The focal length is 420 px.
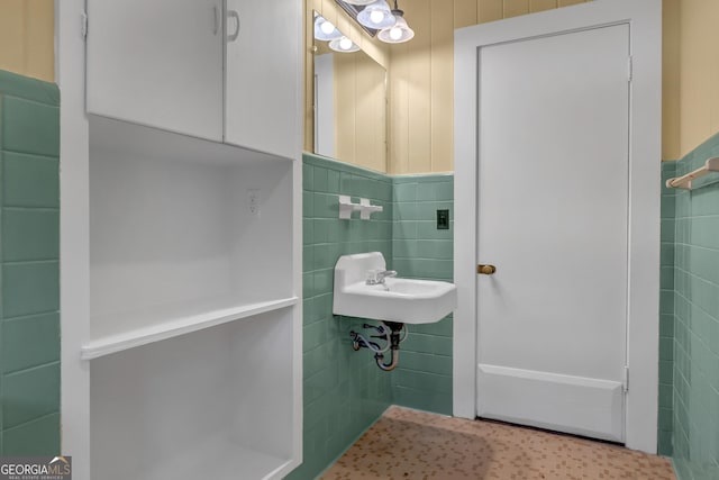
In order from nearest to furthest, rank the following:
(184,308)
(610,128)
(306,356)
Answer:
(184,308), (306,356), (610,128)

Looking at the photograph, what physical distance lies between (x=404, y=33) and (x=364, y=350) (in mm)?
1714

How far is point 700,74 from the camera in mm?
1654

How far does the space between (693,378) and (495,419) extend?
105 centimetres

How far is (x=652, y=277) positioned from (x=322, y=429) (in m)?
1.73

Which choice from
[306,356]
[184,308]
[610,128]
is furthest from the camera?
[610,128]

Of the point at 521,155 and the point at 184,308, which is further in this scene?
the point at 521,155

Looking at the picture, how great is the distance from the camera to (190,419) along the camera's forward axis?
1.63 metres

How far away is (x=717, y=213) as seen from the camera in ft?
4.59

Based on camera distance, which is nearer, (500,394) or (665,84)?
(665,84)

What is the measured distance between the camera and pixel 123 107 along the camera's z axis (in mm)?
997

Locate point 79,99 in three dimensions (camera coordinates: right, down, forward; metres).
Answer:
(-0.62, -0.31, 0.93)

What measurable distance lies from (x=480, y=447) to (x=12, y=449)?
1937 millimetres

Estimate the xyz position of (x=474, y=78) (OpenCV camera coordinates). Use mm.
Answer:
(653, -917, 2400)

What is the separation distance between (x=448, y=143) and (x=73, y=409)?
217 cm

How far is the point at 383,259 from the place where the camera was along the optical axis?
236 centimetres

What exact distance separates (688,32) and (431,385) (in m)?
2.16

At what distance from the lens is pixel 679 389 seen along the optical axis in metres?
1.90

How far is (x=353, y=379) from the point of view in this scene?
2.18m

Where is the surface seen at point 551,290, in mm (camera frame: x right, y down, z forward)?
(1030, 272, 2277)

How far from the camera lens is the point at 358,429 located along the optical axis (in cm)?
224

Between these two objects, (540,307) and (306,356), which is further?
(540,307)

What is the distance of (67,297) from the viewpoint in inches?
36.4
